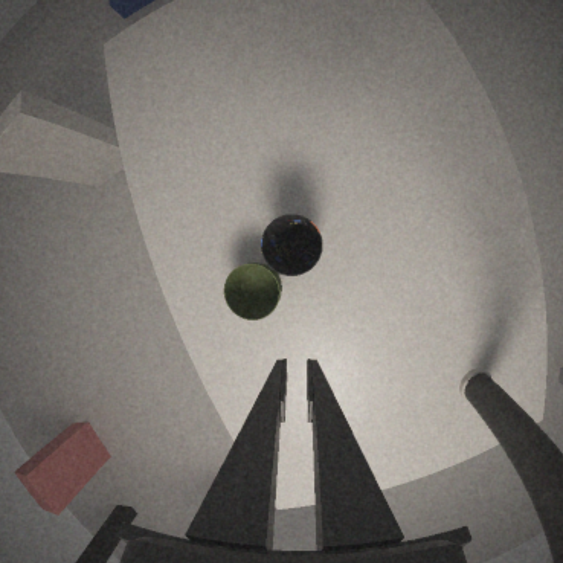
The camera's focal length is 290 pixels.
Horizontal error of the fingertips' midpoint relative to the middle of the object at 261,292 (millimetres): 112
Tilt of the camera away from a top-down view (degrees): 11
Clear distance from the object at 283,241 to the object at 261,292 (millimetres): 18
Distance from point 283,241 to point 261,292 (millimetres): 113
